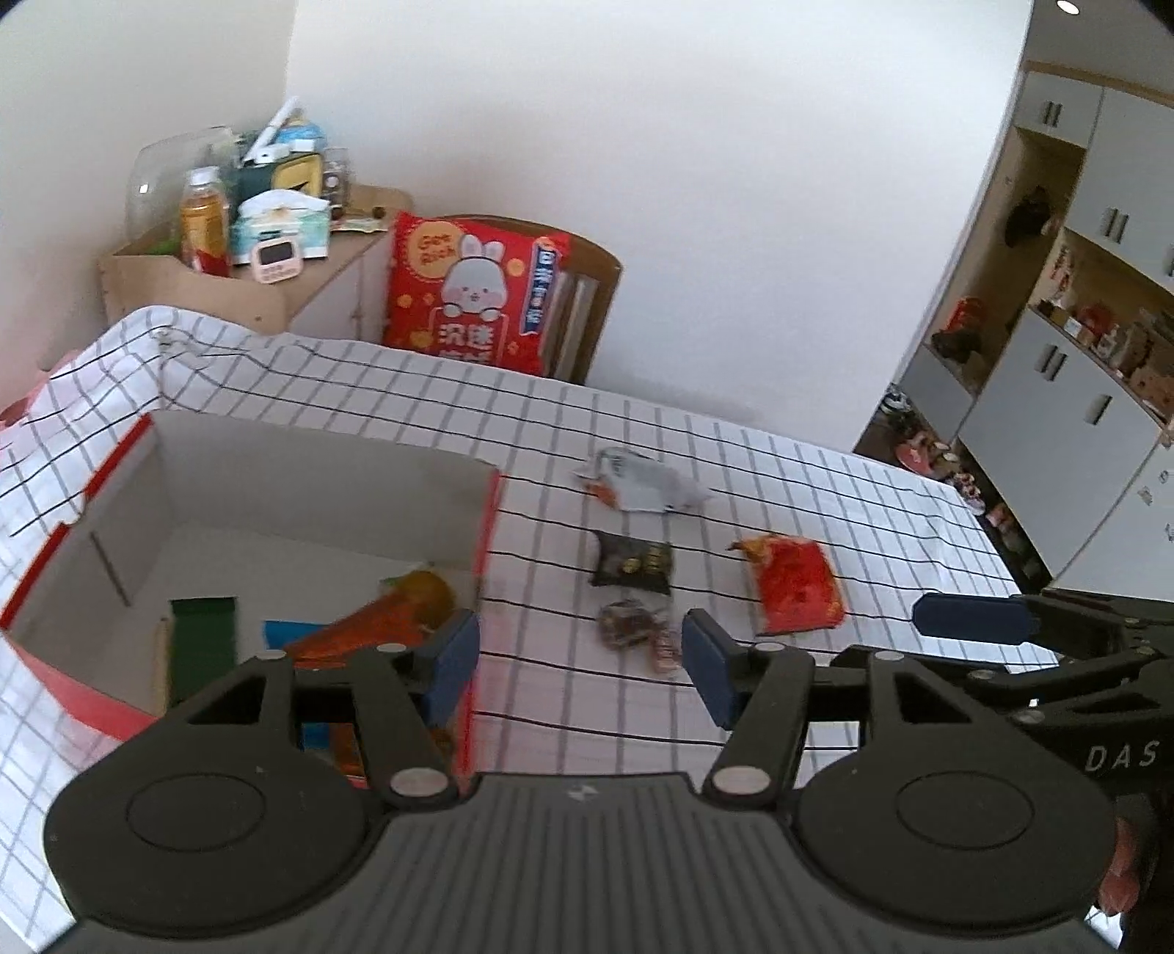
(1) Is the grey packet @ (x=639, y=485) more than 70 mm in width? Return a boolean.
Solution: False
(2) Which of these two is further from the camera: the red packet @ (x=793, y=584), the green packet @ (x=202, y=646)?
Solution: It would be the red packet.
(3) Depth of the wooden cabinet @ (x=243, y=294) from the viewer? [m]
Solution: 0.577 m from the camera.
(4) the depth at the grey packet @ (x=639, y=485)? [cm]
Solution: Around 52.0 cm.
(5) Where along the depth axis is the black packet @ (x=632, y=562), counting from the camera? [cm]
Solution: I'd say 43.1 cm.
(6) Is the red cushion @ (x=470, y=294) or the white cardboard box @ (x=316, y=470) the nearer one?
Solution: The closer one is the white cardboard box.
